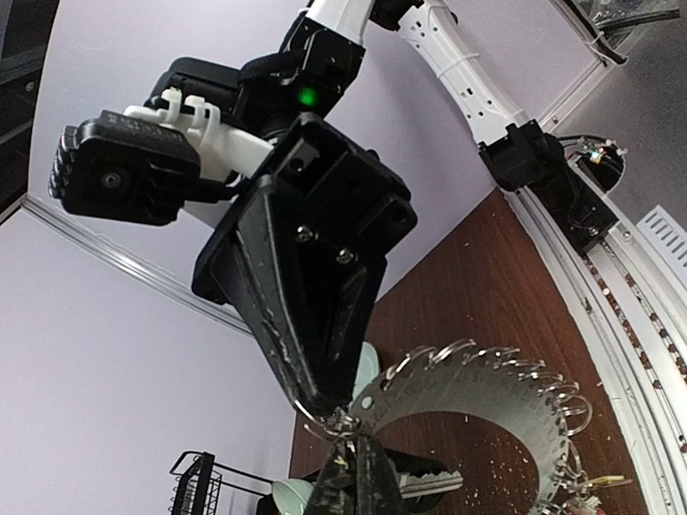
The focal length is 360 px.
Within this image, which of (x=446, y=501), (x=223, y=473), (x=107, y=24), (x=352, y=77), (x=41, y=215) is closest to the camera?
(x=352, y=77)

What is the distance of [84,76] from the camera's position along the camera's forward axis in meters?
0.519

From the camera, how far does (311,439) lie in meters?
0.736

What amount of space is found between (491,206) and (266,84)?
0.495m

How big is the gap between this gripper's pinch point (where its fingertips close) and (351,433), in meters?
0.008

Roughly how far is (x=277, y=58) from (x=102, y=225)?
2.632 ft

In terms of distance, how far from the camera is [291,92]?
220 mm

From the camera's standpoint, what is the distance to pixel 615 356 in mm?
294

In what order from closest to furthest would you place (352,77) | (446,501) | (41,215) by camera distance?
(352,77)
(446,501)
(41,215)

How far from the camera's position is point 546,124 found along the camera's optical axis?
1.811ft

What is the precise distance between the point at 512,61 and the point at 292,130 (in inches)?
21.98

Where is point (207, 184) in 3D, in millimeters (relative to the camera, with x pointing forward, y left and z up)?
(142, 62, 36)

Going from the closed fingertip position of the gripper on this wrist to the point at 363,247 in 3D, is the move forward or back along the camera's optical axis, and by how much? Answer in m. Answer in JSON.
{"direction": "forward", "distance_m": 0.062}

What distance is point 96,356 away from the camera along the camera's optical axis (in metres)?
0.644

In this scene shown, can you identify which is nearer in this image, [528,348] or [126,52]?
[528,348]

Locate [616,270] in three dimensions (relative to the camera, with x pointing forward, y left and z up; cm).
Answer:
(33.4, -29.6, -0.3)

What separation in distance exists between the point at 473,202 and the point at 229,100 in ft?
1.813

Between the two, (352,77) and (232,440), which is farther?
(232,440)

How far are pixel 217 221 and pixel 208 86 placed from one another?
3.81 inches

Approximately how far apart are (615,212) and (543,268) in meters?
0.123

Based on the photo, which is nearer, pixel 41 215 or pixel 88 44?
pixel 88 44

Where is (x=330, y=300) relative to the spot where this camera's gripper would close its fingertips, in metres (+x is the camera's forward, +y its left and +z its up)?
(0.057, 0.011, 0.039)

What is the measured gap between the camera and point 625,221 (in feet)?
1.127

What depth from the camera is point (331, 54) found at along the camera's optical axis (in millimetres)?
221

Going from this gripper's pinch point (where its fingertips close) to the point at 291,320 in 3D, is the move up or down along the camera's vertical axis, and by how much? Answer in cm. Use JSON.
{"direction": "up", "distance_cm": 3.6}

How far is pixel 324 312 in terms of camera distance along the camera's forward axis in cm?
14.5

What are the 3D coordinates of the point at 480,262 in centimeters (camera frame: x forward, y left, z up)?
(56.1, -20.5, 0.9)
